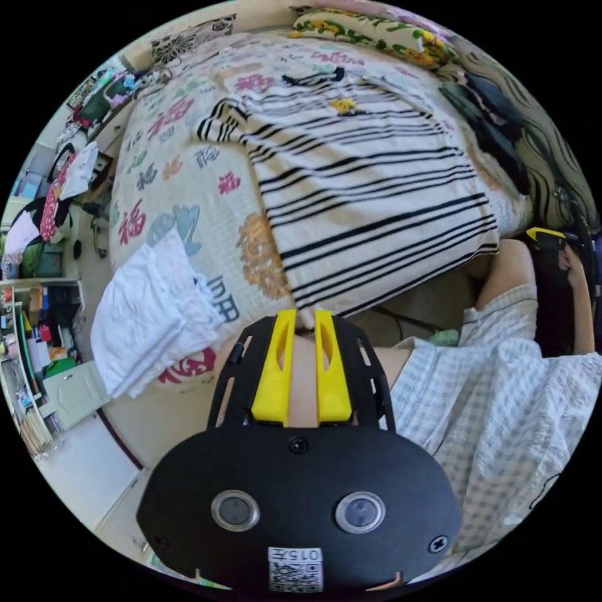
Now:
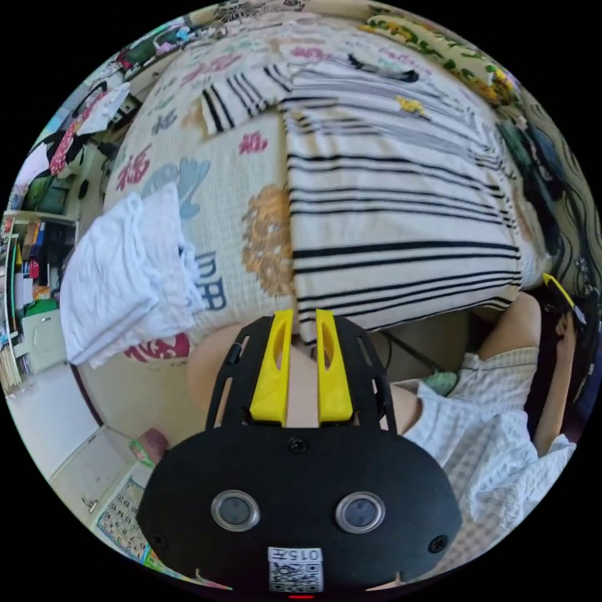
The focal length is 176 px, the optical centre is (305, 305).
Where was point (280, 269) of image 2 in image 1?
[275, 277]
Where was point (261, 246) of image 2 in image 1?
[256, 262]
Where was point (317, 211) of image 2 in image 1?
[291, 220]
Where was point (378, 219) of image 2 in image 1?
[341, 212]
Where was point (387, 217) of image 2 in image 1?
[349, 208]
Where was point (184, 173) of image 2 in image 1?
[180, 219]
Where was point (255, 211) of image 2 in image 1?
[245, 237]
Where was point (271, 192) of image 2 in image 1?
[254, 219]
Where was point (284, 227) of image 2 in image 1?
[270, 244]
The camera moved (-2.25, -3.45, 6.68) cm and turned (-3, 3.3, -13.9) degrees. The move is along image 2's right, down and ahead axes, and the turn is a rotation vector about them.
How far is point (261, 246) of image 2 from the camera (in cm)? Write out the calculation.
Match in image 1: (256, 262)
Lens distortion: small
Without the rotation = (256, 262) rotated by (3, -3.3, 13.9) degrees = (257, 239)
Parallax in y = 239 - 246 = -7 px, too small to triangulate
Depth ≈ 27.3 cm
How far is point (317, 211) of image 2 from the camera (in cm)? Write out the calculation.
Match in image 1: (291, 220)
Lens distortion: too large to triangulate
Depth ≈ 25.9 cm
